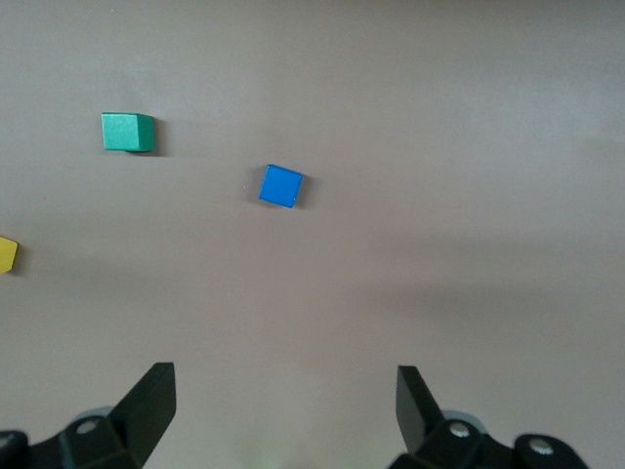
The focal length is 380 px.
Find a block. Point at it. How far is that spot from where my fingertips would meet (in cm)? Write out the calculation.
Where the fingertips would meet: pixel (290, 373), depth ≈ 16.4 cm
Block: pixel (127, 131), depth ≈ 50.3 cm
Ahead = object depth - fingertip depth = 50.3 - 16.4 = 33.9 cm
Right of the fingertips ≈ -24.1 cm
Down from the fingertips ≈ -20.0 cm
Straight-line distance = sqrt(ahead^2 + right^2 + down^2) = sqrt(33.9^2 + (-24.1)^2 + (-20.0)^2) = 46.2 cm
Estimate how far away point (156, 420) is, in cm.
13.5
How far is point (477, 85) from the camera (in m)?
0.54
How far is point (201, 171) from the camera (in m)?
0.56
